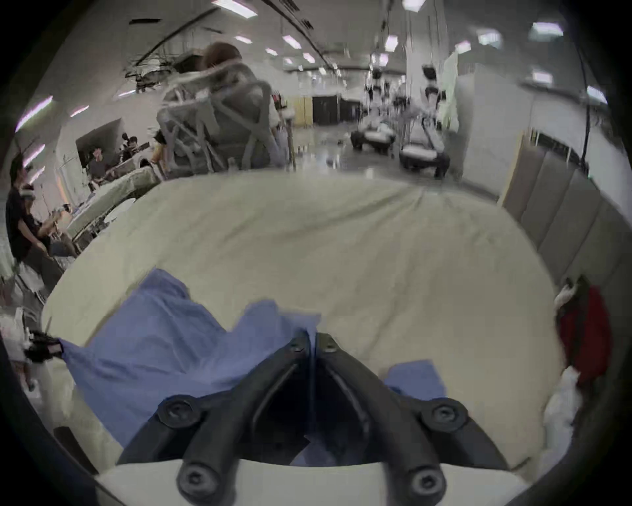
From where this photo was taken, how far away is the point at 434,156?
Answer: 1.90m.
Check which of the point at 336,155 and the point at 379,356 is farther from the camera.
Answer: The point at 336,155.
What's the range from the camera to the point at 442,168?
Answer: 1.94m.
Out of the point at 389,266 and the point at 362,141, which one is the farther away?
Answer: The point at 362,141.
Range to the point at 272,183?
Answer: 0.67m.
